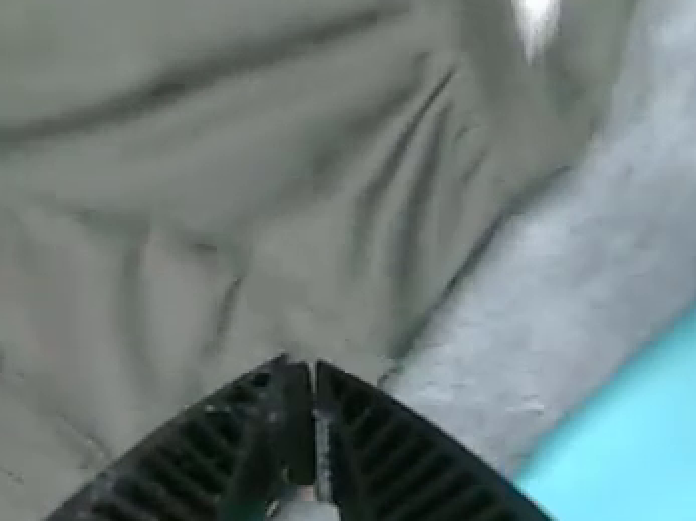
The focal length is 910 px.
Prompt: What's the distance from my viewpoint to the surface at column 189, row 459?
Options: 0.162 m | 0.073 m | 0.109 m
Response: 0.109 m

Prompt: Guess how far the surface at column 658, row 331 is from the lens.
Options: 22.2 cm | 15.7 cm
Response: 22.2 cm

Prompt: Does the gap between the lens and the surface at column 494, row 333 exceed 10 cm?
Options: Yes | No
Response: Yes

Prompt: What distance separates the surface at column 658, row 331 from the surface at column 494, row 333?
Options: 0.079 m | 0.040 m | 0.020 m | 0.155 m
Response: 0.040 m

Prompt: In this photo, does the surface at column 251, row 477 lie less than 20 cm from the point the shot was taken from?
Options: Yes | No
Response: Yes

